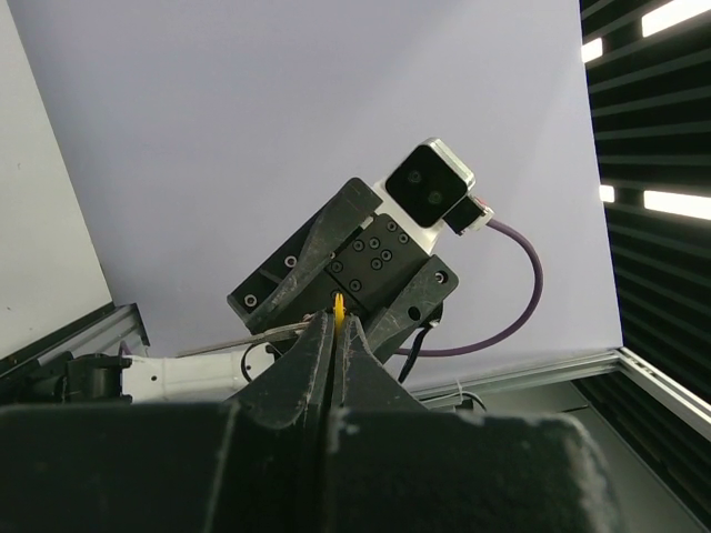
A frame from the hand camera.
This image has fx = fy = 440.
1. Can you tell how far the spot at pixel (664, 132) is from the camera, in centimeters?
244.3 centimeters.
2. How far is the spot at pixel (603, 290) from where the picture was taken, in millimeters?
841 millimeters.
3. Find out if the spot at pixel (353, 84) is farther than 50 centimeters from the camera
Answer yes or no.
Yes.
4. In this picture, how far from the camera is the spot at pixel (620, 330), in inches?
33.9 inches.
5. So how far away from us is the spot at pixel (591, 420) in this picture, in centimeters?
355.6 centimeters.
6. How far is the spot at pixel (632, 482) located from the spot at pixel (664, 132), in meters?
2.299 meters.
